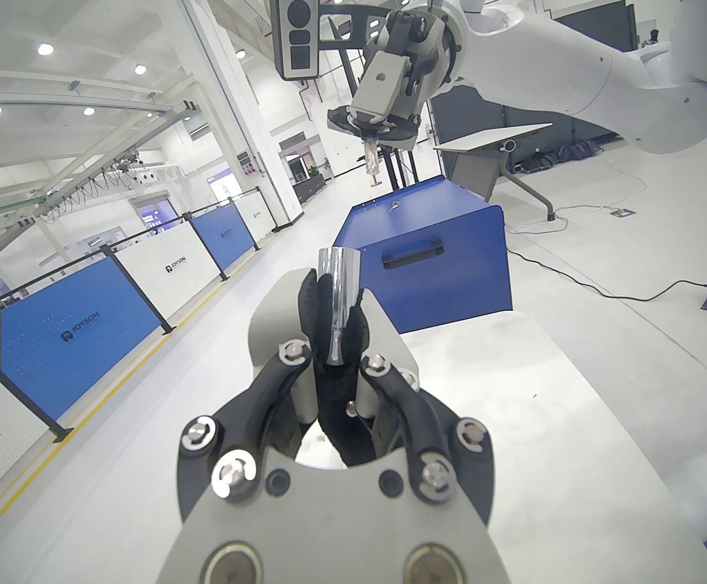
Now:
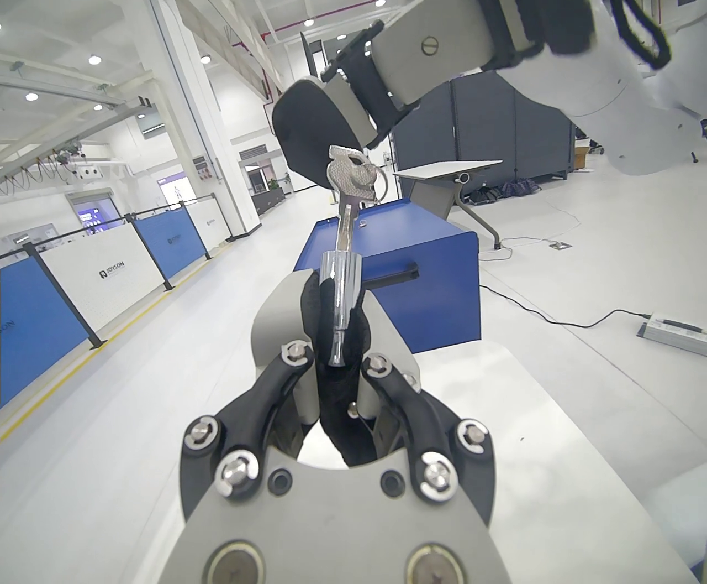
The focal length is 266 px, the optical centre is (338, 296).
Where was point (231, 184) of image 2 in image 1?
[273, 176]
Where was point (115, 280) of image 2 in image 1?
[179, 273]
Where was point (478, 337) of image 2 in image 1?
[509, 308]
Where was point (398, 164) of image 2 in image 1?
[439, 137]
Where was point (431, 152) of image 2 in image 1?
[475, 120]
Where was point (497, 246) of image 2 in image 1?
[551, 217]
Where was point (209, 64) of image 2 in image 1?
[244, 59]
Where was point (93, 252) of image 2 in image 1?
[158, 250]
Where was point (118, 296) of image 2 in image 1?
[182, 287]
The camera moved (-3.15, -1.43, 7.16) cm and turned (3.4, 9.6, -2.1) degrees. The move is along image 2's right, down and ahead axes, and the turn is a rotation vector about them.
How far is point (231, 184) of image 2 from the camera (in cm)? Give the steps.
Same point in image 1: (273, 176)
Lens distortion: small
Without the rotation = (273, 176) rotated by (-3.4, -9.6, 2.1) degrees = (230, 185)
Shift in x = 230 − 231 = -1 px, too small to triangulate
Depth ≈ 571.2 cm
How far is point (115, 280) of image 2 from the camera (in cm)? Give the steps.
Same point in image 1: (179, 273)
Lens distortion: too large to triangulate
Depth ≈ 317.7 cm
